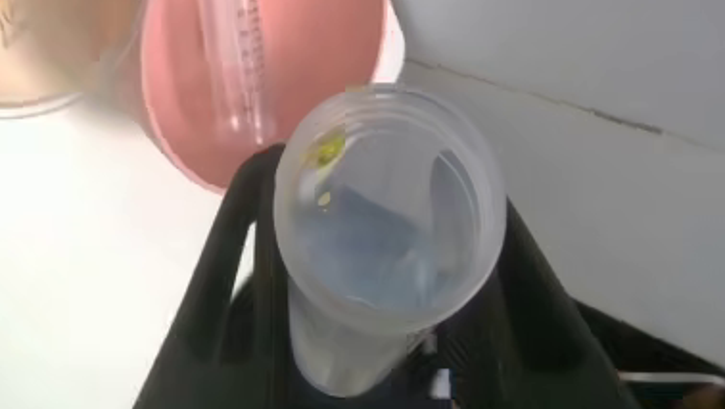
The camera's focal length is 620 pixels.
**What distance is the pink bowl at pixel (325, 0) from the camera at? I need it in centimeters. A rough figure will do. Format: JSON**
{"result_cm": 34}

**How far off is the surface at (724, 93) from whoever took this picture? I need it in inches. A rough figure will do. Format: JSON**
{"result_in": 14}

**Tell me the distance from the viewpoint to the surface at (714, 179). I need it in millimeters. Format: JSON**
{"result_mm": 422}

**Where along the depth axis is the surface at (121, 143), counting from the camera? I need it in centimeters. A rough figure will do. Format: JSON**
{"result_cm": 32}

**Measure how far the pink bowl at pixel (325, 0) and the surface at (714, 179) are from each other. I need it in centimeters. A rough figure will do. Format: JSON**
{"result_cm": 28}

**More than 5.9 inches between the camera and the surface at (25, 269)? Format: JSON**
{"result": true}

